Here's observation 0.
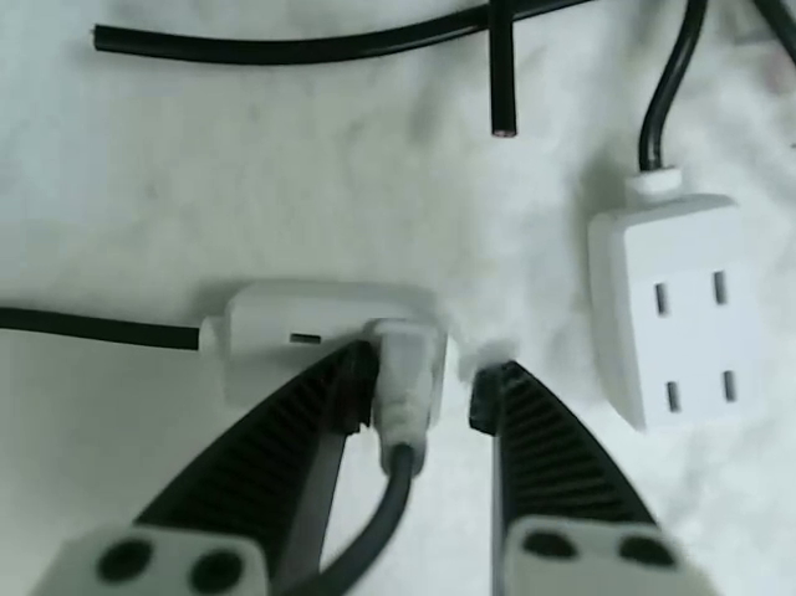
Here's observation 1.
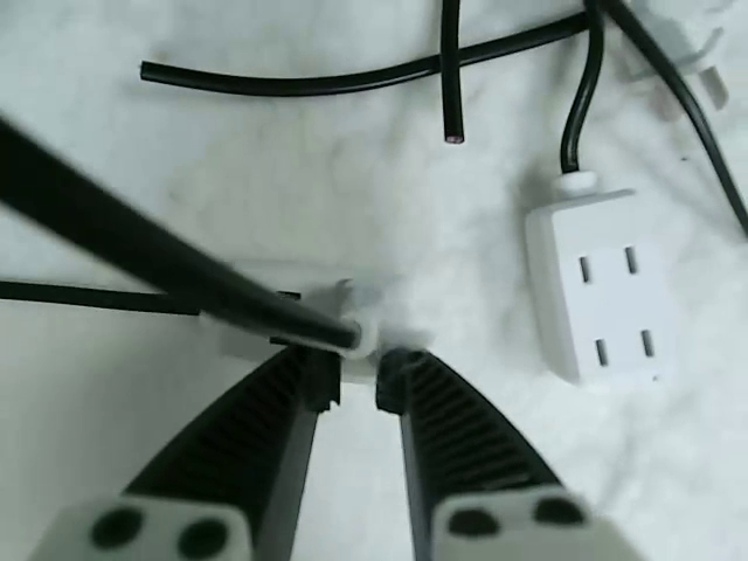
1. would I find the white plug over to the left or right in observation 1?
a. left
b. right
b.
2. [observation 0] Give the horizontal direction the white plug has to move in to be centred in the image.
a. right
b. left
b.
